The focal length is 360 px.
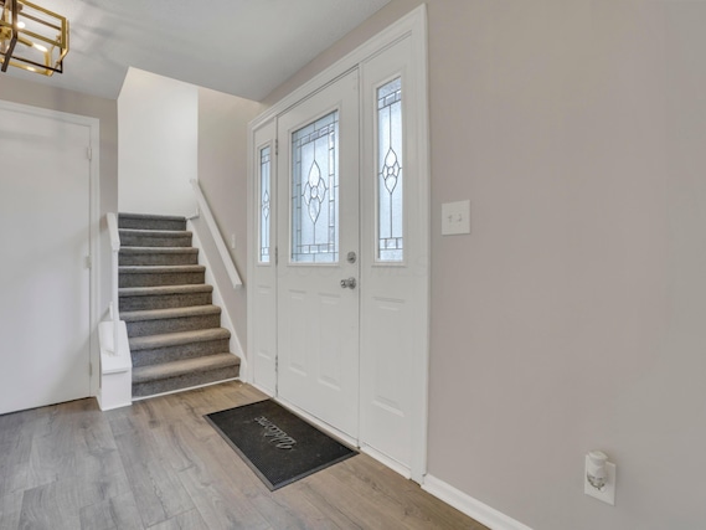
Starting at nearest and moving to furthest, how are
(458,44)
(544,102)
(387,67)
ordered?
(544,102), (458,44), (387,67)

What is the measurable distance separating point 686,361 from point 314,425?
1.85 m

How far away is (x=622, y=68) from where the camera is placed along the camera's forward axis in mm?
1073

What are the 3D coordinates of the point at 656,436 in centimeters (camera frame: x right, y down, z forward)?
(85, 48, 102)

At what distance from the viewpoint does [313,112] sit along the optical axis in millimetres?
2276

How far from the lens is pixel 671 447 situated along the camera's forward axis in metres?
0.99

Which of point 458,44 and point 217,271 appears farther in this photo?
point 217,271

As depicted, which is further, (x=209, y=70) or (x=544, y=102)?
(x=209, y=70)

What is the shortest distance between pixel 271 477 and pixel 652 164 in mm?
1892

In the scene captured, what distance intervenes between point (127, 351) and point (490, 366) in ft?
8.06

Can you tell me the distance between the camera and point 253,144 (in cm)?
292

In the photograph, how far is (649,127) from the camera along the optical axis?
1.02 metres

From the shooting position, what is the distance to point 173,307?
335cm

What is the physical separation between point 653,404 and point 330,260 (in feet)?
5.15

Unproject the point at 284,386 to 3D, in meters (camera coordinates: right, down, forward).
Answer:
(-0.48, 0.86, 2.57)

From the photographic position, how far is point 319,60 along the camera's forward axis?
7.35ft

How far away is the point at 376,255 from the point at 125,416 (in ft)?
6.44

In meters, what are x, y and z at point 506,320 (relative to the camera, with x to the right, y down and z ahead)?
(0.57, 0.21, 1.35)

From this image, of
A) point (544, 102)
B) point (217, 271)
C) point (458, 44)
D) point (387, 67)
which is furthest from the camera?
point (217, 271)

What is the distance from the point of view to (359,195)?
6.37ft

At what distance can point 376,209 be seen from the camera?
1.85 metres

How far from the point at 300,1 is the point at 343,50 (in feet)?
1.20

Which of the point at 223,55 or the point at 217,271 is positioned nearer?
the point at 223,55
